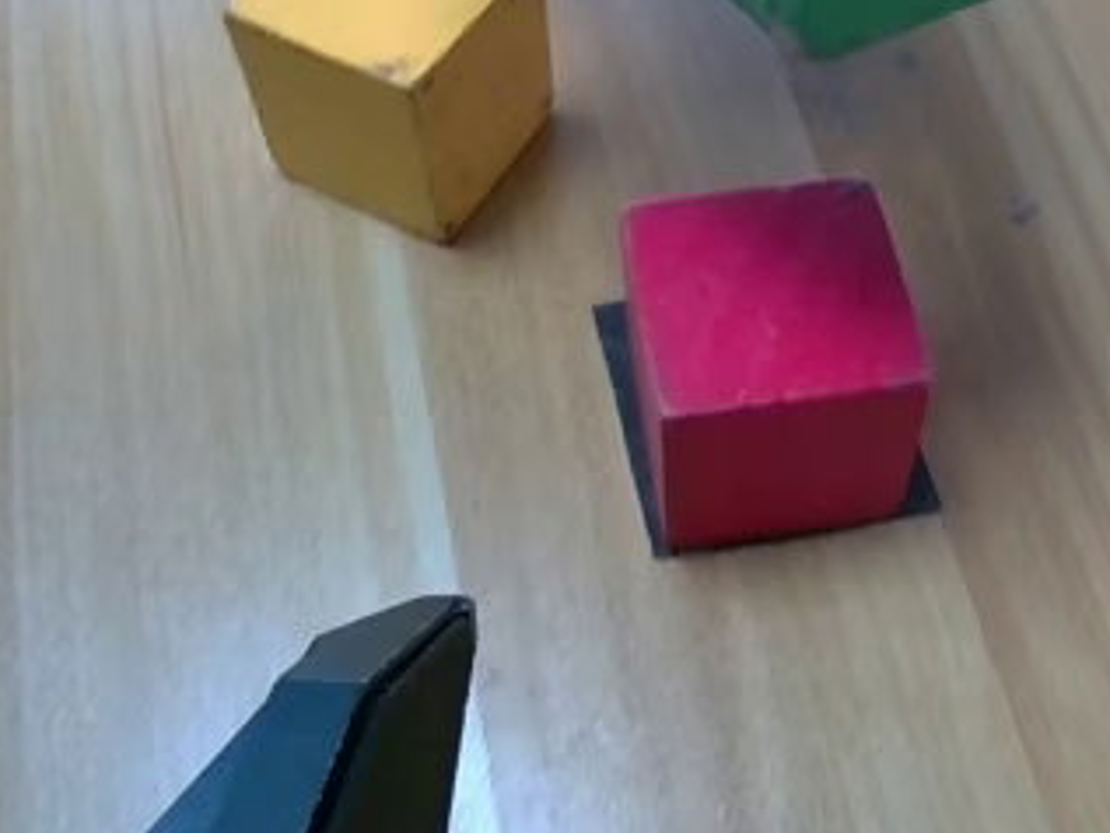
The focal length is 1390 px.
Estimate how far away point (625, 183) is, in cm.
26.3
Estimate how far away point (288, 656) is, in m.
0.216
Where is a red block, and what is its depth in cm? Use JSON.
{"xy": [782, 376], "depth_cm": 19.5}
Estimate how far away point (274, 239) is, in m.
0.253
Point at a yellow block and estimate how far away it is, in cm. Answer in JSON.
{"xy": [393, 43], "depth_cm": 22.4}
